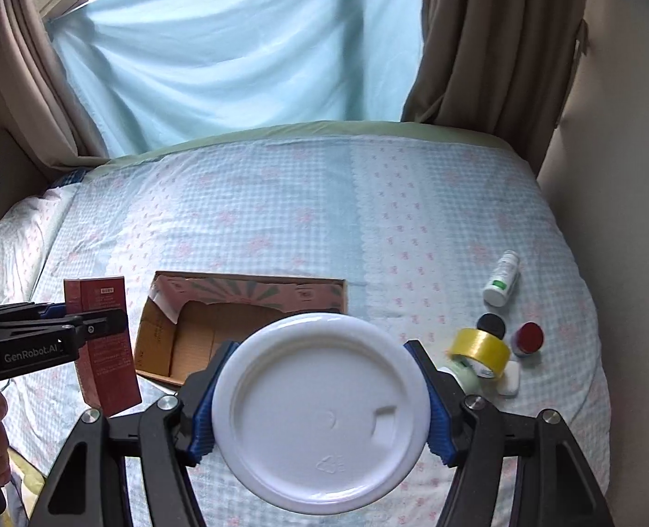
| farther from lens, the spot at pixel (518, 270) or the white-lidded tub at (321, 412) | spot at pixel (518, 270) |
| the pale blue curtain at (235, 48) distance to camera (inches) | 27.5 |
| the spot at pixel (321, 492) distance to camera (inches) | 2.6 |
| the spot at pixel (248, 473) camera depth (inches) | 2.6 |
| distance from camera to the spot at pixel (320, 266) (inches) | 20.3 |
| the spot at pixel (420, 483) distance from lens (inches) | 12.3 |
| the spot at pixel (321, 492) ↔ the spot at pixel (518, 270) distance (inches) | 20.7 |
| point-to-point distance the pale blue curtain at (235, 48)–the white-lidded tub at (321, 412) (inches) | 39.8 |
